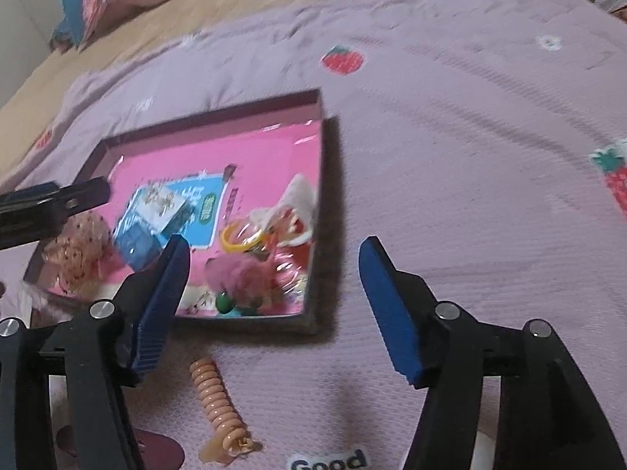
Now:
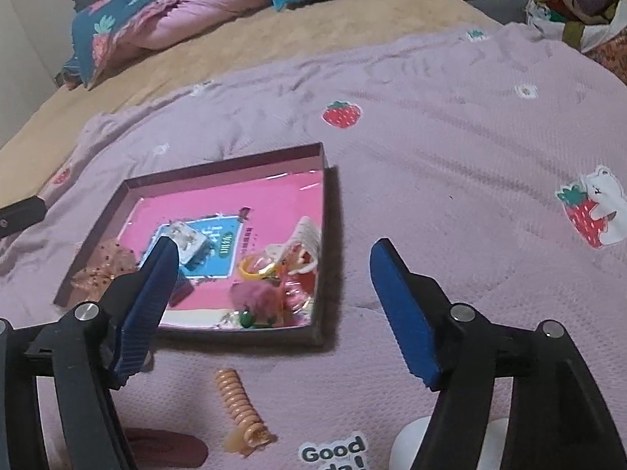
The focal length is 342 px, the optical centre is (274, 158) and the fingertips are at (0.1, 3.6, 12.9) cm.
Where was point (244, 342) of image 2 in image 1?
[223, 329]
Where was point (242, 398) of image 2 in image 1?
[221, 397]
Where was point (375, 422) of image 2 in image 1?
[380, 433]
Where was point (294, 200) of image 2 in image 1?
[288, 155]
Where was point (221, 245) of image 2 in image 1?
[202, 209]
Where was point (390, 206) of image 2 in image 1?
[399, 165]
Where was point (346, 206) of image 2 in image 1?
[348, 163]
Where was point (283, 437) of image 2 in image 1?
[269, 446]
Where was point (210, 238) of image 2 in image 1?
[190, 201]
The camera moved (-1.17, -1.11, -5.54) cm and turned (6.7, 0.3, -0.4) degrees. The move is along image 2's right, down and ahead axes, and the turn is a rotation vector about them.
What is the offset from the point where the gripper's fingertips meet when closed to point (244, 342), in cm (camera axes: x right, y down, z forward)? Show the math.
Same point in image 1: (223, 329)
Lens distortion: too large to triangulate
Depth ≈ 25.4 cm
Right of the camera ≈ -2.6 cm
Down from the camera ≈ 15.4 cm
Offset = (right, down, depth) - fingertips = (-2.6, 15.4, 25.4) - (0.1, 3.6, 12.9) = (-2.7, 11.8, 12.5) cm
If I closed now, would that point be between the fingertips? no
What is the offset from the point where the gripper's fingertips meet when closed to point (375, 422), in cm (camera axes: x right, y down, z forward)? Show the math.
Same point in image 1: (380, 433)
Lens distortion: large, but it mostly cancels out here
Corrected for the turn = (380, 433) rotated by (-6.7, -0.3, 0.4) degrees = (387, 506)
Parallax in y = 506 - 422 = 84 px
Pixels from centre = 506 - 158 = 348 px
Depth = (focal length * move down - pixels from centre * move ahead) / parallax = (342 * (-1.11) - 348 * (-5.54)) / 84 = (-379.62 - (-1927.92)) / 84 = 1548.3 / 84 = 18.4 cm
Right of the camera ≈ 7.3 cm
Down from the camera ≈ 19.2 cm
Offset = (right, down, depth) - fingertips = (7.3, 19.2, 18.4) - (0.1, 3.6, 12.9) = (7.2, 15.6, 5.5) cm
If I closed now, would that point be between the fingertips? no
